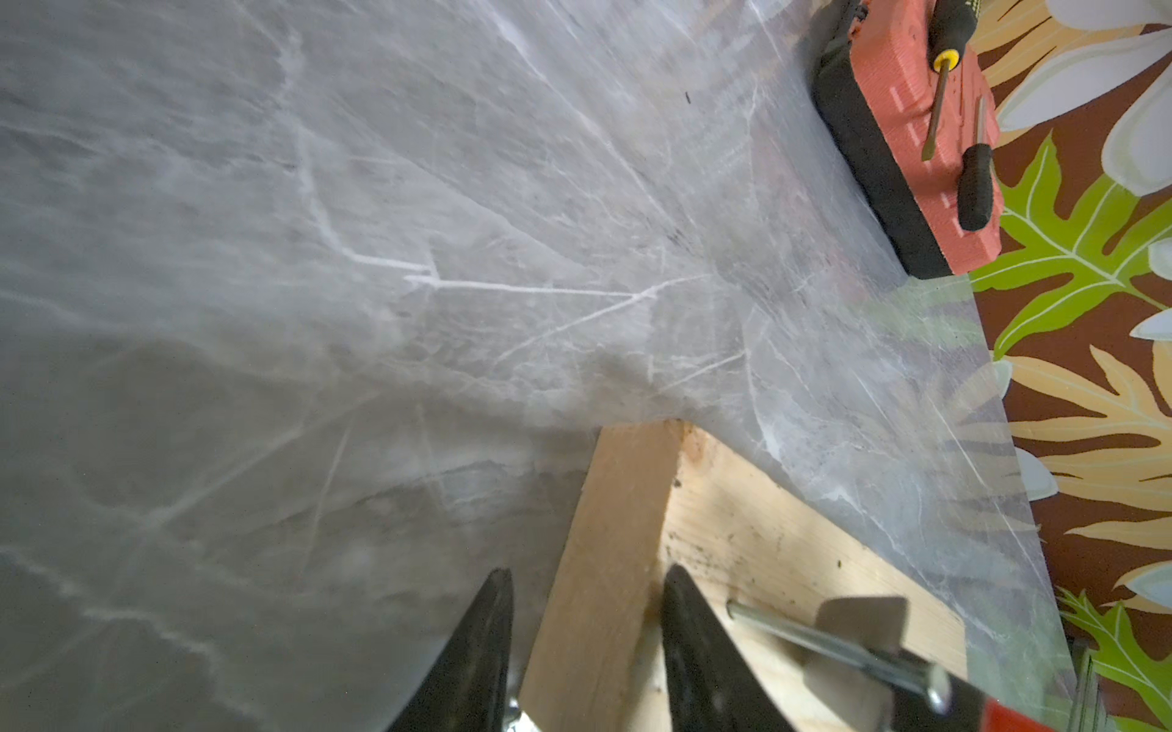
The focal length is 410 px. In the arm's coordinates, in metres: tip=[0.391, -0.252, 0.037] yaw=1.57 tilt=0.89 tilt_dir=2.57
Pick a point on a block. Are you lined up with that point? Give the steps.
Block: at (608, 570)
Going straight down, the gripper lands at: (524, 568)
Error right in the picture: about 0.013 m
Error up in the picture: about 0.002 m
Picture right, in the arm's axes = (cos(yaw), sin(yaw)) = (cos(1.57), sin(1.57)) = (0.001, 1.000)
Picture up, in the arm's axes = (-sin(yaw), cos(yaw)) = (-1.000, 0.001)
Move = error right * picture right + error up * picture up = 0.013 * (0.001, 1.000) + 0.002 * (-1.000, 0.001) = (-0.002, 0.013) m
New position = tip + move = (0.391, -0.252) + (-0.002, 0.013) = (0.389, -0.239) m
Length of the move = sqrt((-0.002)^2 + 0.013^2) = 0.013 m
Lined up (within 0.02 m)? 0.013 < 0.02, so yes
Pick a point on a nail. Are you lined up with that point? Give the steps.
Nail: at (792, 637)
Going straight down, the gripper lands at: (524, 568)
Error right in the picture: about 0.052 m
Error up in the picture: about -0.013 m
Picture right, in the arm's axes = (cos(yaw), sin(yaw)) = (cos(1.57), sin(1.57)) = (0.001, 1.000)
Picture up, in the arm's axes = (-sin(yaw), cos(yaw)) = (-1.000, 0.001)
Move = error right * picture right + error up * picture up = 0.052 * (0.001, 1.000) + (-0.013) * (-1.000, 0.001) = (0.013, 0.052) m
New position = tip + move = (0.391, -0.252) + (0.013, 0.052) = (0.404, -0.200) m
Length of the move = sqrt(0.013^2 + 0.052^2) = 0.054 m
Lined up (within 0.02 m)? 0.054 >= 0.02, so no
